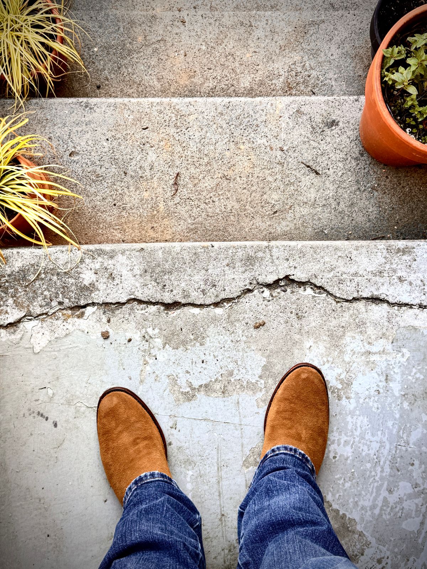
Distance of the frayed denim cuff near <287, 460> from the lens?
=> 632 mm
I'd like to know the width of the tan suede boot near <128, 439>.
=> 104 mm
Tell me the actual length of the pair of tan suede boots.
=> 377 mm
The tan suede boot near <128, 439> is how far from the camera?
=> 673 mm
